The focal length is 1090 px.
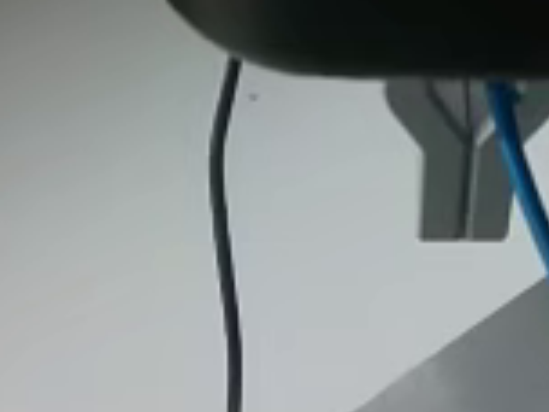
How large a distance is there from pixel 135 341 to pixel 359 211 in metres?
0.302

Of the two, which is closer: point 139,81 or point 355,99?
point 355,99

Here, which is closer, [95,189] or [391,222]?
[391,222]

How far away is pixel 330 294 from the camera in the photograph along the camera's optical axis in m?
1.242

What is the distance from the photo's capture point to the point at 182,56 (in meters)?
1.588

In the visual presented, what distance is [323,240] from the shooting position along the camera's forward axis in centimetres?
130.0

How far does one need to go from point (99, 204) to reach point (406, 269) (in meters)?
0.407

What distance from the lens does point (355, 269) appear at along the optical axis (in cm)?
126.1

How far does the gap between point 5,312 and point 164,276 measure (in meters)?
0.184

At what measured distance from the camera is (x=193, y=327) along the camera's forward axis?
49.06 inches

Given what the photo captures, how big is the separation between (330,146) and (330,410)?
1.286 ft

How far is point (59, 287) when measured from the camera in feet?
4.331

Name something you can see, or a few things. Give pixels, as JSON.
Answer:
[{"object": "cable", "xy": [547, 236]}]

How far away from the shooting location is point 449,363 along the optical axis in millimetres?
326

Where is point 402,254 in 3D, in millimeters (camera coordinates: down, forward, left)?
(57, 1266, -148)

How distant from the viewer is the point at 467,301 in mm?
1206

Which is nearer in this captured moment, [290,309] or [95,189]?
[290,309]

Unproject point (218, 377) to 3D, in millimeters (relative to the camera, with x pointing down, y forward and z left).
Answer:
(183, 1195, 59)
